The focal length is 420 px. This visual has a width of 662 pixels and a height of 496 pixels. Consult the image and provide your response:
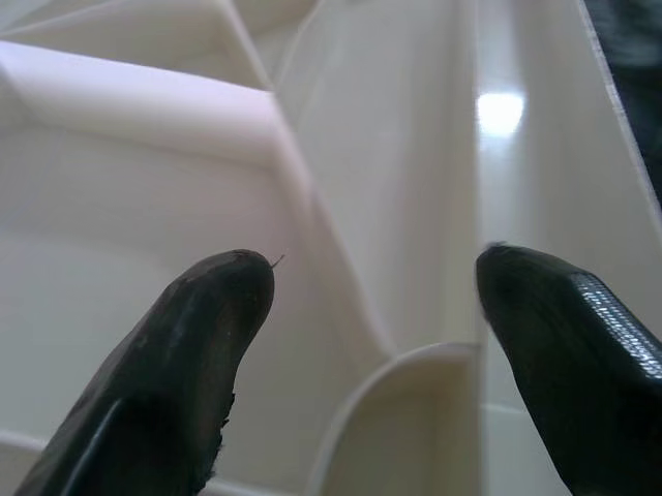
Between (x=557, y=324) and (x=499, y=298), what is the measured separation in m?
0.02

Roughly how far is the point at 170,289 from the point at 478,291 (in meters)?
0.07

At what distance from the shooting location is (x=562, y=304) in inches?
2.69

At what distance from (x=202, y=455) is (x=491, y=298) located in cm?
6.6

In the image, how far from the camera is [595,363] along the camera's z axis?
61 millimetres

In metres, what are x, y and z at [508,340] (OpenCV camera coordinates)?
(0.037, 0.019, 0.088)

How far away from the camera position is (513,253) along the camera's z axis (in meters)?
0.09

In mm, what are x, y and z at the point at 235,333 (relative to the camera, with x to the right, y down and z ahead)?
(-19, 16, 81)

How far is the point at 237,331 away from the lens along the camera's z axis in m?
0.08

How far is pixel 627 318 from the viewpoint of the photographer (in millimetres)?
63

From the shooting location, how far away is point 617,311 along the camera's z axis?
0.210 ft

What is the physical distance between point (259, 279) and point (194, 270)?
1.5 centimetres

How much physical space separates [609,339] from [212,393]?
2.42 inches

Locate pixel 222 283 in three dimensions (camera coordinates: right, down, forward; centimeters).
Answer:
(-2.1, 0.6, 7.8)

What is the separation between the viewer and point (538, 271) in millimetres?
76

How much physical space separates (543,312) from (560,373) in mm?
10

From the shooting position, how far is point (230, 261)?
8.6 centimetres

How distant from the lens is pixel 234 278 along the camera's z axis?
0.271 feet
